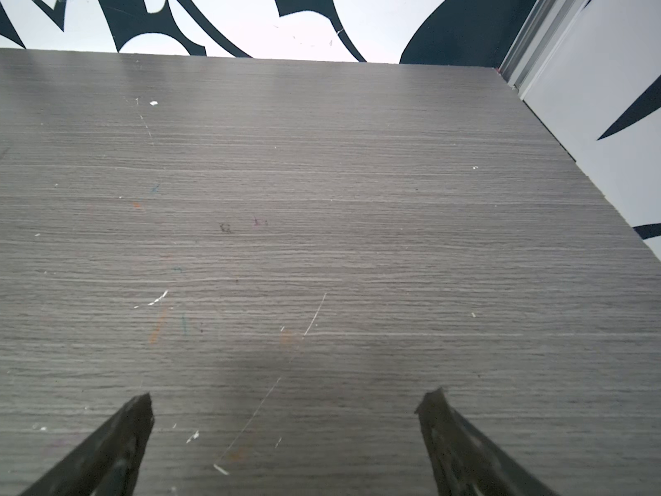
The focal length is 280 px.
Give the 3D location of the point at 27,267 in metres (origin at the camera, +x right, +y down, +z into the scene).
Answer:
(-0.187, 0.011, 0.145)

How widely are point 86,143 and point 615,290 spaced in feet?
1.345

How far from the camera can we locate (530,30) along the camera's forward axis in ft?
1.294

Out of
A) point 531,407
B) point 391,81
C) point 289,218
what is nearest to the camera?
point 531,407

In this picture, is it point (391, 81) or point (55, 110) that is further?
point (391, 81)

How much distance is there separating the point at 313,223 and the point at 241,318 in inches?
3.22

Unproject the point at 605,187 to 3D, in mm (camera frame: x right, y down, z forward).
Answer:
(267, -56, 320)

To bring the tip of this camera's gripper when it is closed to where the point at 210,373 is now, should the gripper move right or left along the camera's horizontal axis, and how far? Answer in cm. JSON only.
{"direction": "left", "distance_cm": 4.6}

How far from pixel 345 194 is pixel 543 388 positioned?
159 mm

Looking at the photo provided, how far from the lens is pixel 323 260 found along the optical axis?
0.609ft

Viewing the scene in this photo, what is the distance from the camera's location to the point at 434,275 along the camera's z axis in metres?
0.193

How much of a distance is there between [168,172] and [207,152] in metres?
0.037

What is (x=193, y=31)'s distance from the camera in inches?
13.51

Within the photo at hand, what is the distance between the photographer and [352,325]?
0.163 m

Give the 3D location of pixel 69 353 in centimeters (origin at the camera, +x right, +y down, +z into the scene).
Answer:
(-13.5, 5.1, 12.5)

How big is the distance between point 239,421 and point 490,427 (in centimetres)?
12.1

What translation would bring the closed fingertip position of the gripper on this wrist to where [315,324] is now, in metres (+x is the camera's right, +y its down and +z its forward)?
(0.006, -0.010, 0.067)

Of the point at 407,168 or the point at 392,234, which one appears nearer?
the point at 392,234

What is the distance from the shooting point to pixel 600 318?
194 millimetres

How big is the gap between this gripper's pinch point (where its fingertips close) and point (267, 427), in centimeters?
4.7

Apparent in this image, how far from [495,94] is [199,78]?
0.340m

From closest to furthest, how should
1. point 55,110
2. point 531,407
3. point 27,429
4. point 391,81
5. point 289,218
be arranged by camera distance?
point 27,429 → point 531,407 → point 289,218 → point 55,110 → point 391,81

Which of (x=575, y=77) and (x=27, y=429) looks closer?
(x=27, y=429)

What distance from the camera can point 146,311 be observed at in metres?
0.144

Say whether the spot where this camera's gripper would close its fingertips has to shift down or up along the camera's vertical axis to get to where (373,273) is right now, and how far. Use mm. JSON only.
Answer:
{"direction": "up", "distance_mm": 36}

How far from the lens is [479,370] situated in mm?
162

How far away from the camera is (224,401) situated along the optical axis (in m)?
0.129
